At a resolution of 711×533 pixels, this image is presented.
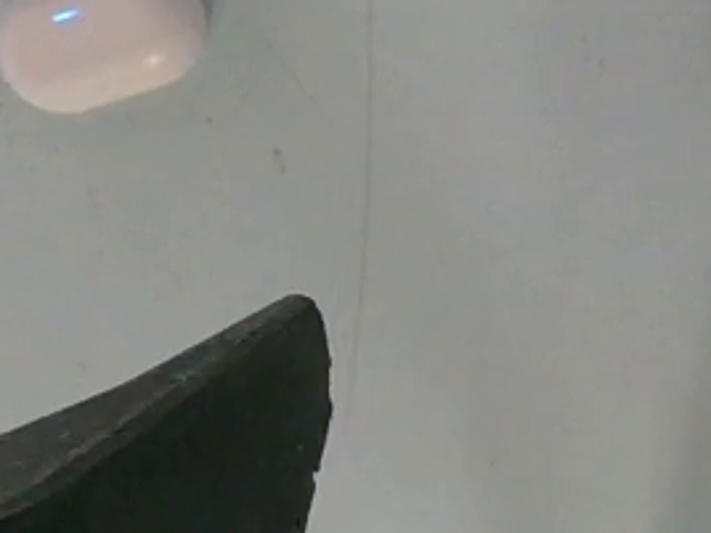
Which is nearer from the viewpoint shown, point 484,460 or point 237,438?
point 237,438

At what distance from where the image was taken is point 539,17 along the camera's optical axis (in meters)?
0.332

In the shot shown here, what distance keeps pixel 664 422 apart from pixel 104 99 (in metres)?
0.204

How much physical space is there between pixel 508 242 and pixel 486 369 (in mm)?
43

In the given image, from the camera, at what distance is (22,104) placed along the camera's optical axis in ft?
1.354

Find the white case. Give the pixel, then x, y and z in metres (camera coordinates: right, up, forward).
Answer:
(99, 33), at (-0.076, 0.073, 0.382)

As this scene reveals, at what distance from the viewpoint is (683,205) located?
0.330 meters

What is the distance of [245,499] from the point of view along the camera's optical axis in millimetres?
127

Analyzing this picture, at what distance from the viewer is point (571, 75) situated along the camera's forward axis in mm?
333

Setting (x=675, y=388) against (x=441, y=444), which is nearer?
(x=675, y=388)

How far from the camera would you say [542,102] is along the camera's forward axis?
1.112 ft

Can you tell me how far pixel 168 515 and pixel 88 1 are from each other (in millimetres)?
296

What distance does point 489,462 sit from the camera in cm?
37.9

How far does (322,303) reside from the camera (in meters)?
0.387

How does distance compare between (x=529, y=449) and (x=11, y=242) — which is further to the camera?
(x=11, y=242)

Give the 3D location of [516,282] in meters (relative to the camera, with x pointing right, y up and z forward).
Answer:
(0.050, -0.005, 0.358)

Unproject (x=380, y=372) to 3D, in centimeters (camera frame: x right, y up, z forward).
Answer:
(1.0, -3.4, 38.6)

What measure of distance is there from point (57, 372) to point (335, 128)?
5.47 inches
